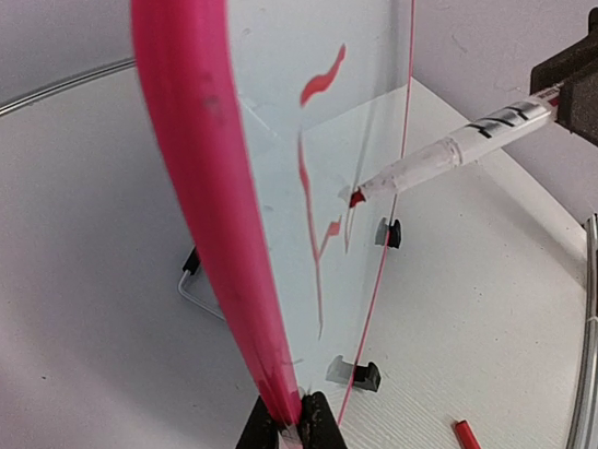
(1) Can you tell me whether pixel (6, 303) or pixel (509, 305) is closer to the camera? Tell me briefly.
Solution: Of pixel (6, 303) and pixel (509, 305), the one in front from the camera's view is pixel (6, 303).
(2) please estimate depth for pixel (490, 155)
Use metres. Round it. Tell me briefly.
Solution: The range from the camera to pixel (490, 155) is 0.61 meters.
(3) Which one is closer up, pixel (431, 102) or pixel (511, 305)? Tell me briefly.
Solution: Of pixel (511, 305) and pixel (431, 102), the one nearer the lens is pixel (511, 305).
